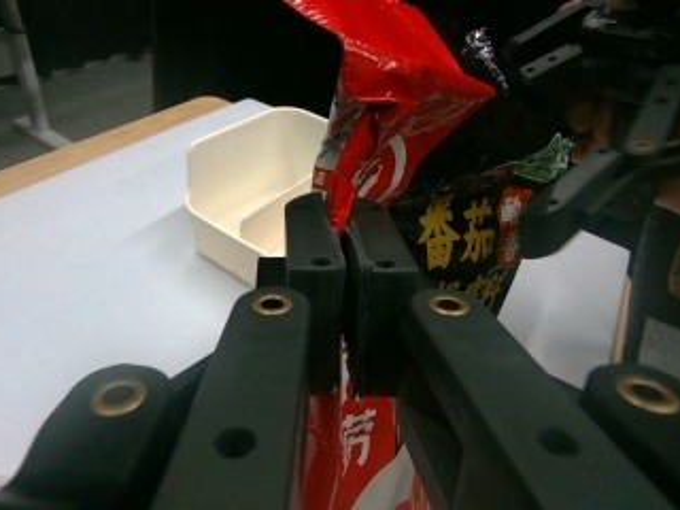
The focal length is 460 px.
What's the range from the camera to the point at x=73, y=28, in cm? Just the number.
203.5
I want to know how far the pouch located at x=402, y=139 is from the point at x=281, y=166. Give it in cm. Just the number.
35.4
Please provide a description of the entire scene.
A dark robotic gripper holds a shiny red and black snack-style packet with East Asian characters printed on it. Behind it, a cream-coloured, angular open container rests on a white tabletop with a wooden edge. Another dark mechanical arm is visible at the upper right, against a dark background.
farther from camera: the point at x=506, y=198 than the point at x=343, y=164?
Yes
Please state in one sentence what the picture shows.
The picture shows a black robotic gripper grasping a red and black packet above a white table, with an open cream container behind it.
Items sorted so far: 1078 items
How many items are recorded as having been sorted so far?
1078 items
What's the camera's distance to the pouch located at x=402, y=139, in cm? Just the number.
11.1
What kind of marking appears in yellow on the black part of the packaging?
East Asian characters
